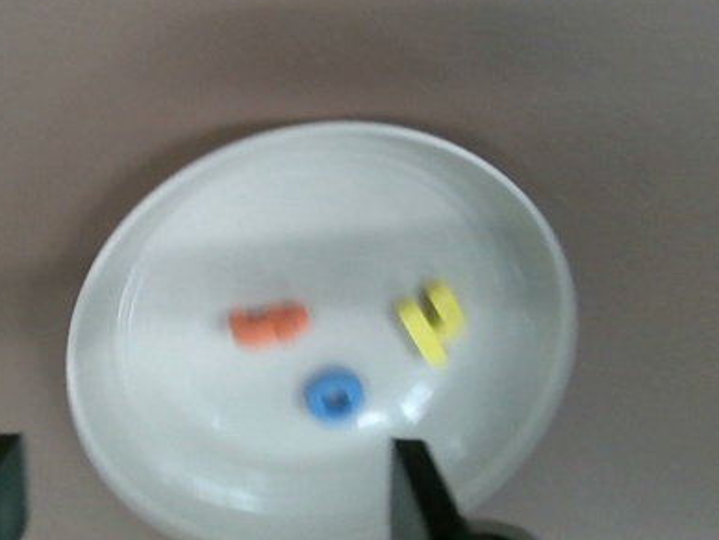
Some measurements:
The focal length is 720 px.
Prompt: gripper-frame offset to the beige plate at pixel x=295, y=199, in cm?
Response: 2.6 centimeters right; 4.7 centimeters up; 12.0 centimeters forward

